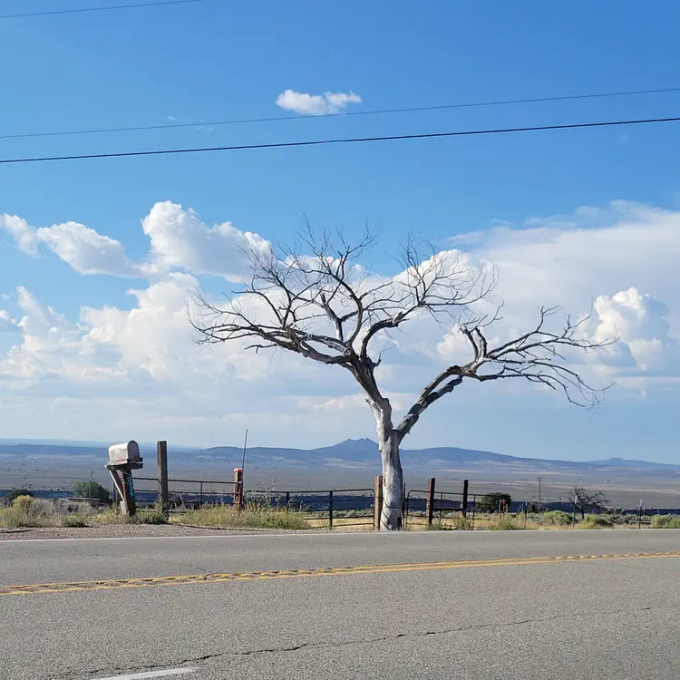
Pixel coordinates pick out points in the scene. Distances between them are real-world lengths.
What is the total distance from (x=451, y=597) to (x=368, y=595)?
34.4 inches

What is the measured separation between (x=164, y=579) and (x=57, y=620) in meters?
2.30

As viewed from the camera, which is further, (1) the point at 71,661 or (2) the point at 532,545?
(2) the point at 532,545

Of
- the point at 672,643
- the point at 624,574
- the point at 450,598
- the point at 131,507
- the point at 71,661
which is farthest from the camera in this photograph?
the point at 131,507

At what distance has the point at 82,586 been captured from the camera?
30.8ft

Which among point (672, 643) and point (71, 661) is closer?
point (71, 661)

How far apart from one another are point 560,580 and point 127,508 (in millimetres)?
10104

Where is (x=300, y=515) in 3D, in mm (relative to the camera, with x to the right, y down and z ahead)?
(-906, 4028, 20828)

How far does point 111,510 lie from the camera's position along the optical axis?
1906 centimetres

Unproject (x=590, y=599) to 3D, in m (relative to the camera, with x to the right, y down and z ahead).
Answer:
(2.71, 2.81, 9.80)

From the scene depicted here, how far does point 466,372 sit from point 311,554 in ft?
50.1

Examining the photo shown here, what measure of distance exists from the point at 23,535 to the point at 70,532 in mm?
883

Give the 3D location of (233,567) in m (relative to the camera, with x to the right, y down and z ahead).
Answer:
(-1.31, 2.80, 11.18)

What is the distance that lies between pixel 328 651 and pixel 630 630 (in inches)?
120

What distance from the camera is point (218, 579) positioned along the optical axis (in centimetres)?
1009

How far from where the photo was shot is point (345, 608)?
8672 mm

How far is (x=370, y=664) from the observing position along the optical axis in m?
6.74

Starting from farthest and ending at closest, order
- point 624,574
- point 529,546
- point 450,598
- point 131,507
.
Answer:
point 131,507 → point 529,546 → point 624,574 → point 450,598

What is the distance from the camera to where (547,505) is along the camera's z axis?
73.9 meters

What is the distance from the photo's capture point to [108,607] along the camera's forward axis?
27.3 feet

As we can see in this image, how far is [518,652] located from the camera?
7301 mm

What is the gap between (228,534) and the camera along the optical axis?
16.1m
